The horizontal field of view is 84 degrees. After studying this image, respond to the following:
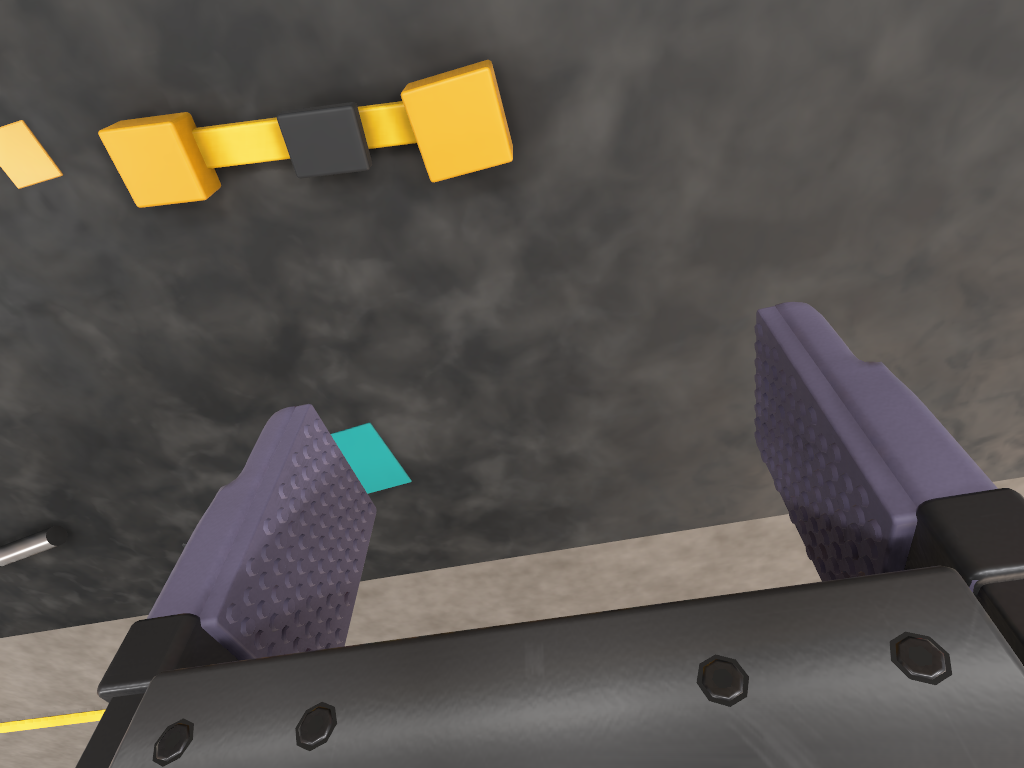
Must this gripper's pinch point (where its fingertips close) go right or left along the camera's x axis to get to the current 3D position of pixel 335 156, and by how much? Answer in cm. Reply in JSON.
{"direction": "left", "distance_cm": 9.7}

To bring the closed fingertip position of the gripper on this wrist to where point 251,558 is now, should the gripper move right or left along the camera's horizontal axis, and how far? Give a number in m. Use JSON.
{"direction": "left", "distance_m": 0.050}

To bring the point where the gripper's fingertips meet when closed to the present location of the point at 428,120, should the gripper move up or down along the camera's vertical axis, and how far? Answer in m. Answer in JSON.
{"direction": "up", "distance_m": 0.139}

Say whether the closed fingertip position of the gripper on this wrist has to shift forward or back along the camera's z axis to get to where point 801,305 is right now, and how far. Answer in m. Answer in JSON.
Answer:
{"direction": "back", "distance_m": 0.023}

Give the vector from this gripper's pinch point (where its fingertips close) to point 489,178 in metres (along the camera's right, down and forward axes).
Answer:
(-0.019, -0.124, 0.190)

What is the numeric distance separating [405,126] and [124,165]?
14.6 centimetres

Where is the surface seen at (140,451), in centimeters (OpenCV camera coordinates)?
(-29.5, 5.4, 45.4)

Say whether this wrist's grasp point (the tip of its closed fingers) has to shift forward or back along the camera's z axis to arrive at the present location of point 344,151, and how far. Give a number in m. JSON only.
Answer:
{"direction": "forward", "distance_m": 0.163}

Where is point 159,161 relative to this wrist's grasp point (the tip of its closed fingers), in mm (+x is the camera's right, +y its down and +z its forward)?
(-187, -123, 163)

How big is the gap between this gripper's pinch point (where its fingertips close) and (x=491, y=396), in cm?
28.9

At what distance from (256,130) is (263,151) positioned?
0.035 ft

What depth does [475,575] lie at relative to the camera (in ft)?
6.92

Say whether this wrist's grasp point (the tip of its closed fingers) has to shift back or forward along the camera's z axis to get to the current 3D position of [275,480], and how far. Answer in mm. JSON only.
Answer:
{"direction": "back", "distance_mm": 22}

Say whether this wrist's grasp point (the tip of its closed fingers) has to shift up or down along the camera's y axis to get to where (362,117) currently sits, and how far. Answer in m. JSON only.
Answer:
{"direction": "up", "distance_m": 0.145}

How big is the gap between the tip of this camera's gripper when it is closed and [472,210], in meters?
0.23

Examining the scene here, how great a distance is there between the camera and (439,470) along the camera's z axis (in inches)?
18.38

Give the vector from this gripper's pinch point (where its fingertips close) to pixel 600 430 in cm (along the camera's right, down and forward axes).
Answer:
(6.2, 2.7, 30.9)

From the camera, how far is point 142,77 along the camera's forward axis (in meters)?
0.29

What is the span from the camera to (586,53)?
28.3cm
